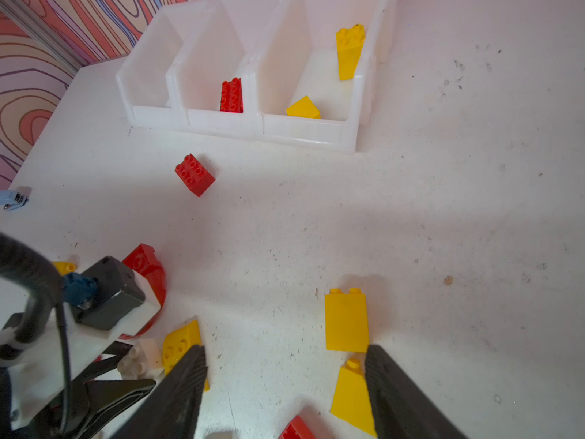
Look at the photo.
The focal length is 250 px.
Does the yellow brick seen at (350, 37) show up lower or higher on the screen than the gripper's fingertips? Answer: In the image, the yellow brick seen at (350, 37) appears higher than the gripper's fingertips.
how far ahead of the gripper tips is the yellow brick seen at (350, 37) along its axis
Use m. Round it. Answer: Close to 0.28 m.
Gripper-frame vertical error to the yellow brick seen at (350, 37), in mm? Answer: The gripper should go 137 mm up.
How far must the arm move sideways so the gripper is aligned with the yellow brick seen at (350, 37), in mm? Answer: About 76 mm right.
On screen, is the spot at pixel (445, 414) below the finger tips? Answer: Yes.
